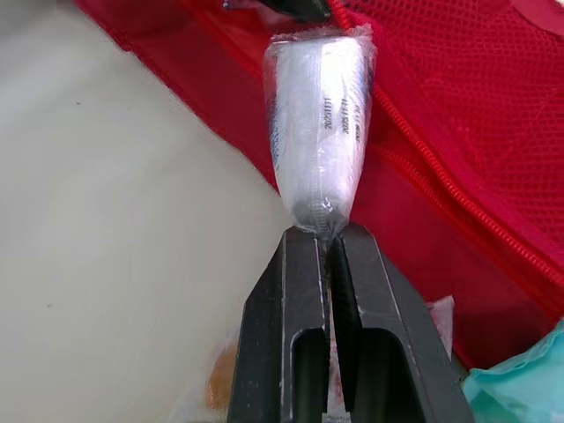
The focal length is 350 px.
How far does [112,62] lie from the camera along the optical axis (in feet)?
0.524

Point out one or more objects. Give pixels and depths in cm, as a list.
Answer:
- plastic-wrapped white roll [318, 124]: 9.1 cm

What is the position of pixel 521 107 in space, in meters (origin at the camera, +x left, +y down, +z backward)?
(-0.092, -0.041, -0.132)

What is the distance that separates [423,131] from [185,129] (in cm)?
9.7

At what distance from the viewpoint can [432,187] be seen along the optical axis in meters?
0.111

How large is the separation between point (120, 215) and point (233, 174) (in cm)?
4.7

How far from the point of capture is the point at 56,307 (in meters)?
0.123

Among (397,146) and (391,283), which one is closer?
(391,283)

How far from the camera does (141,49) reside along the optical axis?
0.511ft

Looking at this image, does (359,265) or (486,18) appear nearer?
(359,265)

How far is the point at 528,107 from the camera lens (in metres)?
0.132

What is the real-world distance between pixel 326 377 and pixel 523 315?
0.082m

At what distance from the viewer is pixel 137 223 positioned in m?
0.135

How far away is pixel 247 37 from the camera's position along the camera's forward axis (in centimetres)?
14.3

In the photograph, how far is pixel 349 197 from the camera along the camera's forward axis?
0.088m

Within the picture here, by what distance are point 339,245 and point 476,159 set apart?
7.5 centimetres

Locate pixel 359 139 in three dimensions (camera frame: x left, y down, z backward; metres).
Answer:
(-0.021, -0.020, -0.094)

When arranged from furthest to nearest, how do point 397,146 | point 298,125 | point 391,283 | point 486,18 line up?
point 486,18 → point 397,146 → point 298,125 → point 391,283
